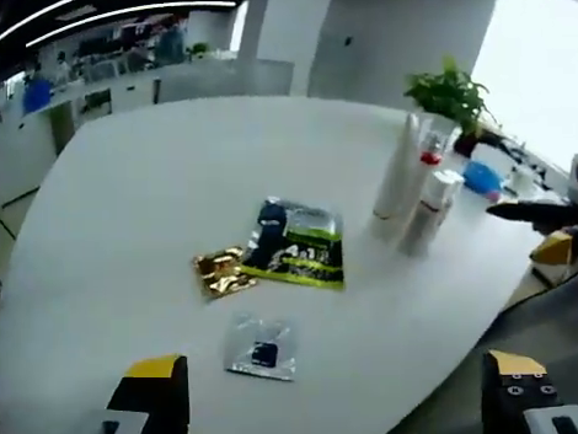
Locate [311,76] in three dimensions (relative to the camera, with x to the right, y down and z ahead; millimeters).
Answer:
(253, -1997, 3312)

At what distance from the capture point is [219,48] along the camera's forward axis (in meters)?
4.203

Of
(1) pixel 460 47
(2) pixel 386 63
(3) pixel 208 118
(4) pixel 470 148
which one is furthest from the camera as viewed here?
(2) pixel 386 63

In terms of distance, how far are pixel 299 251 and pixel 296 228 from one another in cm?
4.5

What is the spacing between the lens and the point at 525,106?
4.387ft

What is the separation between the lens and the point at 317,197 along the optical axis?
1.411 feet

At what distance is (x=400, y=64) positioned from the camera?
2.254 meters

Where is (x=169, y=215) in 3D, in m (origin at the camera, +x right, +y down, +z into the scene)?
(-0.174, -0.006, 0.349)

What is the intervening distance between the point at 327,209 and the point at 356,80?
2973 mm

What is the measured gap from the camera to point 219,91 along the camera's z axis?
1217mm

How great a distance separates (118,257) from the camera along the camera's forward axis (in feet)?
0.903

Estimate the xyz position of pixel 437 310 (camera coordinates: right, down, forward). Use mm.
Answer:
(176, 110, 260)

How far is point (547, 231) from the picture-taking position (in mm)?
202

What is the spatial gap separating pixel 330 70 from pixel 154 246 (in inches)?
135.14

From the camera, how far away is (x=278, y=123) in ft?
2.465

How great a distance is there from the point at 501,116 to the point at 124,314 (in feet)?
8.430

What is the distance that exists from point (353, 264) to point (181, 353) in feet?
0.727

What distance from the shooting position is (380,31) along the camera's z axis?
2.284 metres

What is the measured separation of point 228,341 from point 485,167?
73.7 cm

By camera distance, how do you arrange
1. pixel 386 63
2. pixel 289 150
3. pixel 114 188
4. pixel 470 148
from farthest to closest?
pixel 386 63
pixel 470 148
pixel 289 150
pixel 114 188

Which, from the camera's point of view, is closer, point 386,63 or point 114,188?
point 114,188

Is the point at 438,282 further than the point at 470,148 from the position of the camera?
No

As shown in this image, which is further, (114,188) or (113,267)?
(114,188)
